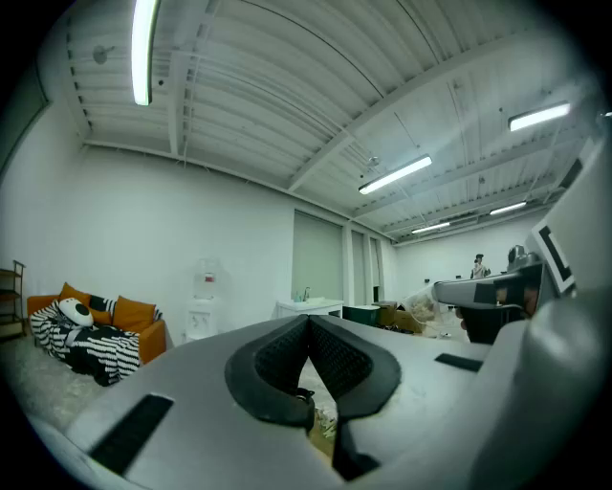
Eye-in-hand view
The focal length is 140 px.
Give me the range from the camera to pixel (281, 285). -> ~227.2 cm
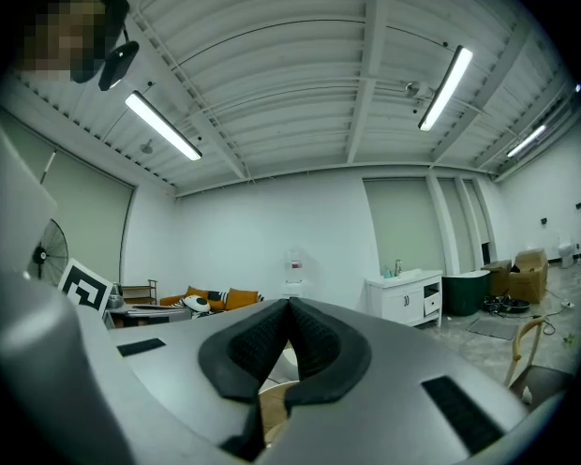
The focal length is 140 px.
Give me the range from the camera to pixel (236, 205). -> ~256.6 cm
